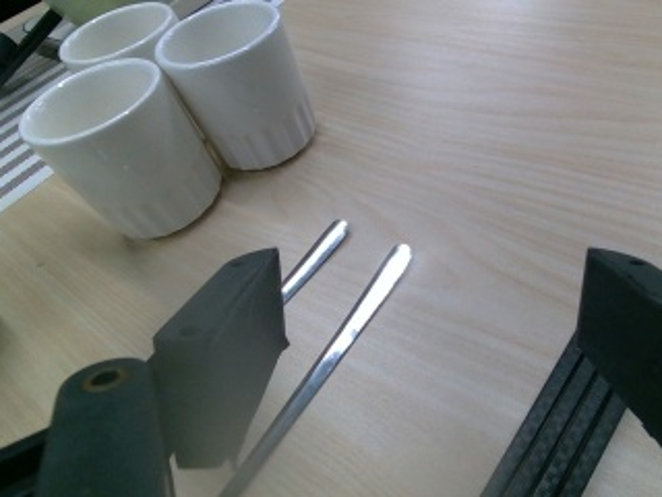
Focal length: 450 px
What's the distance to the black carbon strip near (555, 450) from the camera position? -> Close to 5 inches.
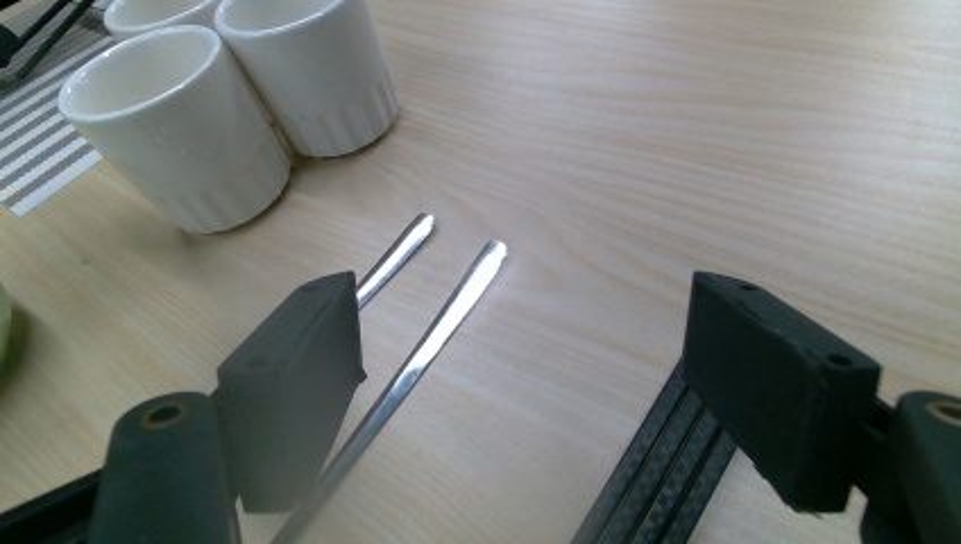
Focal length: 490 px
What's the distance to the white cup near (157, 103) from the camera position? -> Close to 7 inches.
